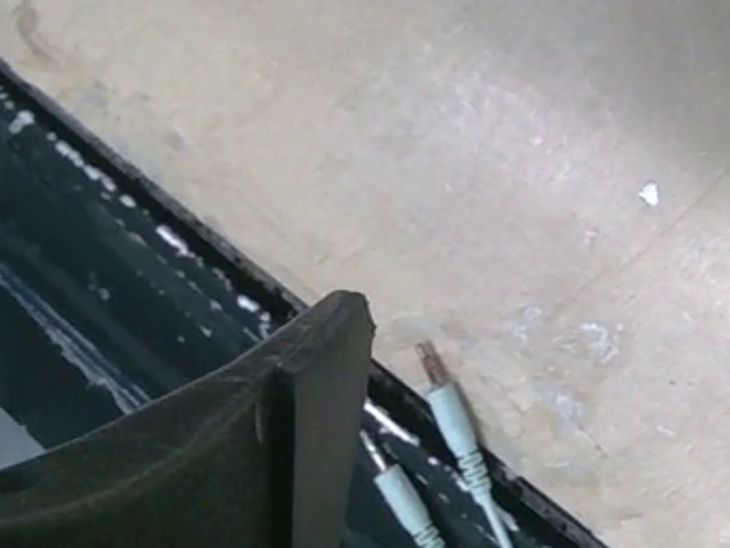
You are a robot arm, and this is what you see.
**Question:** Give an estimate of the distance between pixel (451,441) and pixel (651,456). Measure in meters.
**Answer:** 0.062 meters

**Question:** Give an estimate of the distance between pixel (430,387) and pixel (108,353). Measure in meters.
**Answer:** 0.127 meters

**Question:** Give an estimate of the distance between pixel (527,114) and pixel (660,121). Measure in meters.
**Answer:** 0.038 meters

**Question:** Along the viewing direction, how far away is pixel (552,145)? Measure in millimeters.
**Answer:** 252 millimeters

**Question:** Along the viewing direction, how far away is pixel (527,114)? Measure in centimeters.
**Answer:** 25.4 centimeters

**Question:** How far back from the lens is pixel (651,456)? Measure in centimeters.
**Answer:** 25.9 centimeters

